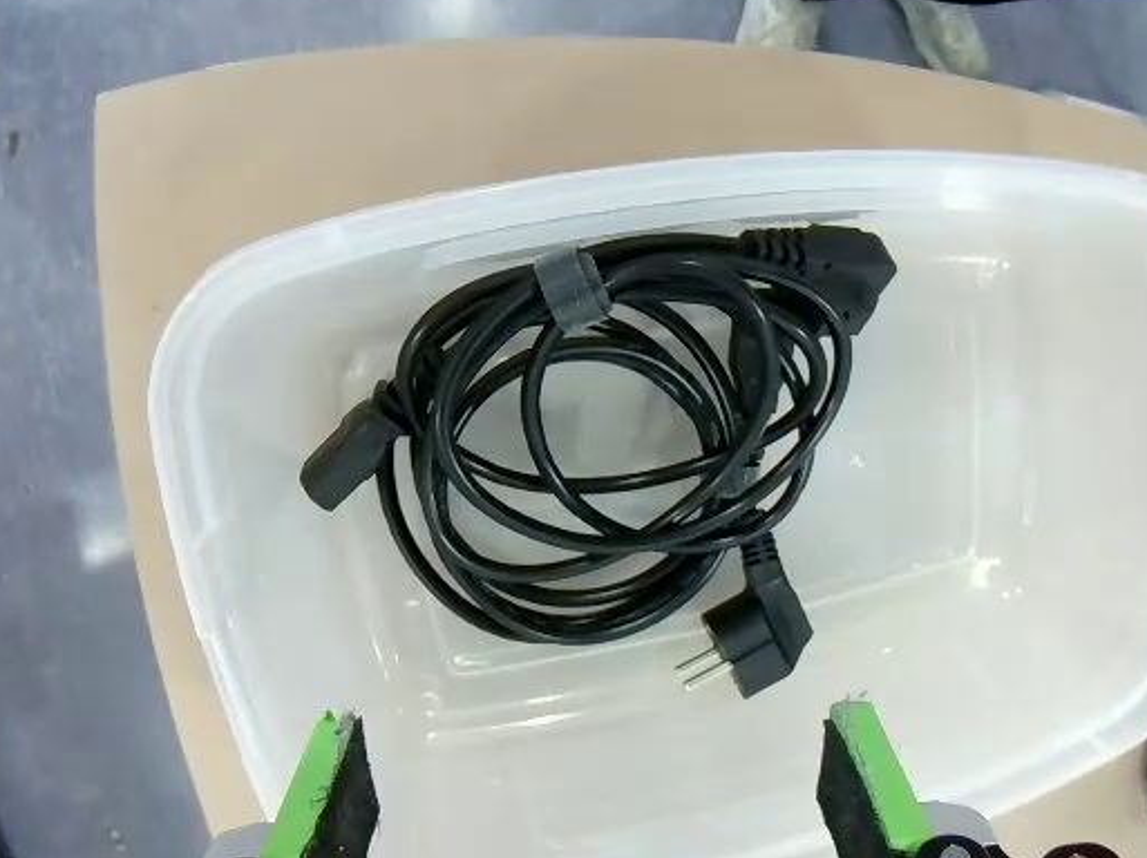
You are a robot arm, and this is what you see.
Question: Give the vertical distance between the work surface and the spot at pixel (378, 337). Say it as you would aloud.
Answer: Two centimetres.

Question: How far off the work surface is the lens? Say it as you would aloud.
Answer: Thirty centimetres.

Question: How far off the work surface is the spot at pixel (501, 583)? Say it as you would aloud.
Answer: Three centimetres.

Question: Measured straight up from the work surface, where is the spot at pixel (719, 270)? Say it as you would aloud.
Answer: Seven centimetres.

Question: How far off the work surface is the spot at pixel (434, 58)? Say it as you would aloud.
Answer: Zero centimetres.

